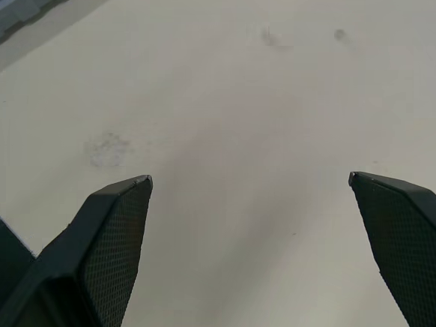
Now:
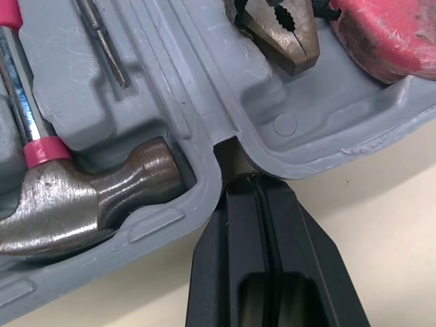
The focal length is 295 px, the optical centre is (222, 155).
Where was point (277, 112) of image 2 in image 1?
out of view
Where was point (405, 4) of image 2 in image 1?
out of view
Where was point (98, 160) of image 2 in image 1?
out of view
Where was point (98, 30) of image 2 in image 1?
out of view
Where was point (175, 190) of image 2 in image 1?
out of view
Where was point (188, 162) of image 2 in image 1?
out of view
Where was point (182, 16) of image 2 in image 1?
out of view
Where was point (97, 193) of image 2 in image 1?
out of view
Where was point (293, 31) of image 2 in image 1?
out of view
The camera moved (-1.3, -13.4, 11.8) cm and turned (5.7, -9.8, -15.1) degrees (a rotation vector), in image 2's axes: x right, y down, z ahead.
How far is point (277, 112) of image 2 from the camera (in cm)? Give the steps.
Match in image 1: out of view, so can't triangulate
Depth by eye ≈ 10.0 cm
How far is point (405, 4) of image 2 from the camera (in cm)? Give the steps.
Match in image 1: out of view, so can't triangulate
Depth by eye ≈ 9.6 cm
